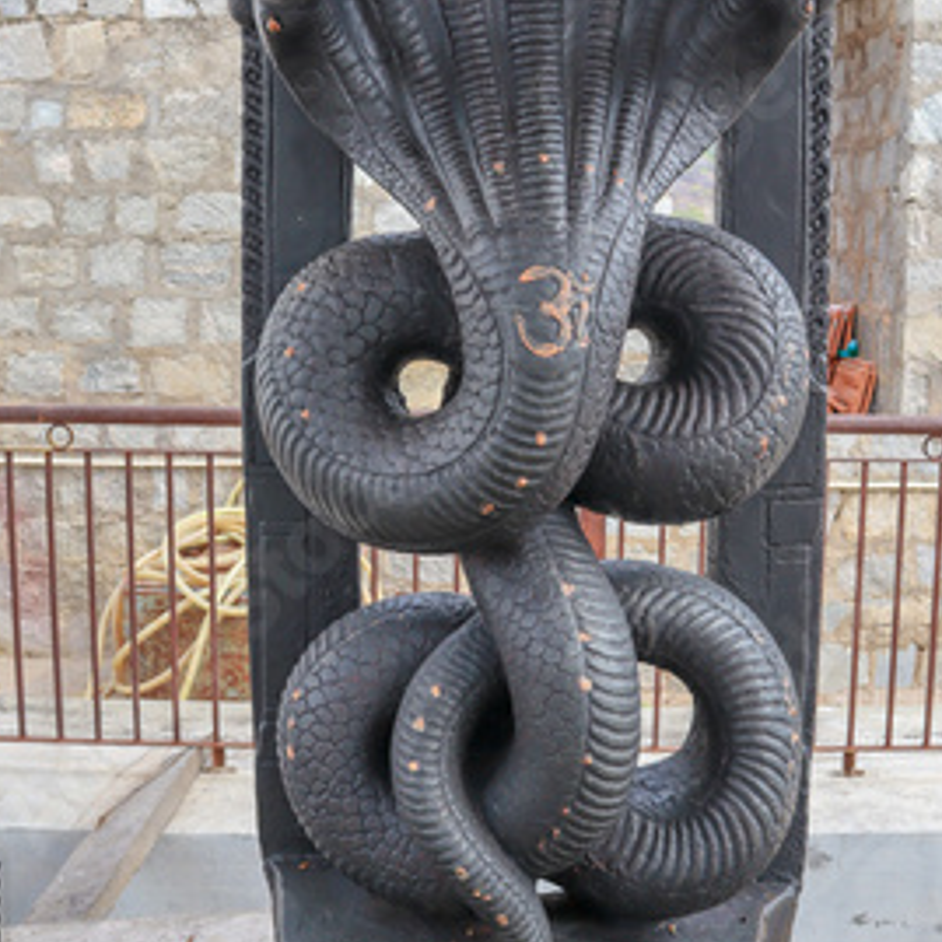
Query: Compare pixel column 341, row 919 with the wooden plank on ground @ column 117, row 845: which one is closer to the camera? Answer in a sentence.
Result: Pixel column 341, row 919 is the nearer one.
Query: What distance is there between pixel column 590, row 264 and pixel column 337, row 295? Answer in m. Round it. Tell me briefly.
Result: 0.3 meters
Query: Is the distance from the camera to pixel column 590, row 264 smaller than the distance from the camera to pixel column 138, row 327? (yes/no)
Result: Yes.
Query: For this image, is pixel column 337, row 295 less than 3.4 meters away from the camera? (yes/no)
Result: Yes.
